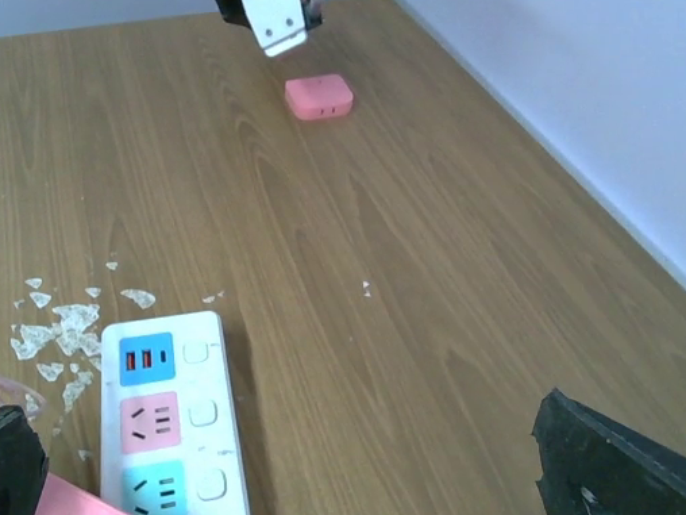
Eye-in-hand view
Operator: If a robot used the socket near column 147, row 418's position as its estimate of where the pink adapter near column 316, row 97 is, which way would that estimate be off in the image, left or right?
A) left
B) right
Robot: A
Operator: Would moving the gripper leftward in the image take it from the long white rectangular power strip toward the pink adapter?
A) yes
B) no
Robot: B
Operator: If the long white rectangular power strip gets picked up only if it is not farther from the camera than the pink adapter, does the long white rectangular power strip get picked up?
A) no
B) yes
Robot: B
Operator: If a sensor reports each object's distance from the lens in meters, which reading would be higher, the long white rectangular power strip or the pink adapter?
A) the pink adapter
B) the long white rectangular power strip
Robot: A
